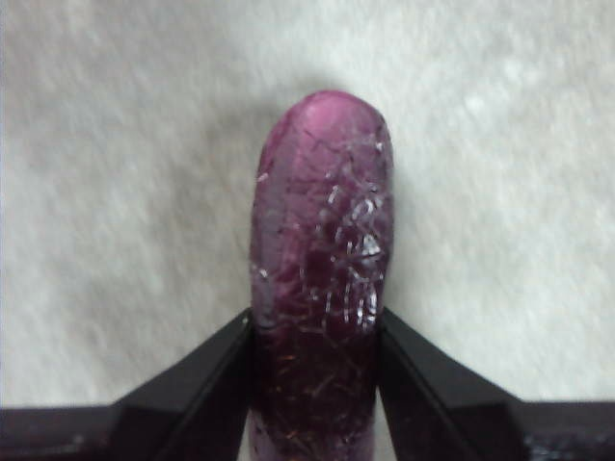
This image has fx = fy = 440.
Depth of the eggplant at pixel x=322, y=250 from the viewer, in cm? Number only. 10.3
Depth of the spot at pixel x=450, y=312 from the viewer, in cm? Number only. 15.1
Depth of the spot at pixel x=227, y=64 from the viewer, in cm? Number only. 15.2
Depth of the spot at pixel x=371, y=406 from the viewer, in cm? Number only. 11.4
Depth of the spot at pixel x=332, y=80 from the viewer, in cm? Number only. 15.3
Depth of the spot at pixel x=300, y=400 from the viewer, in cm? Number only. 10.7
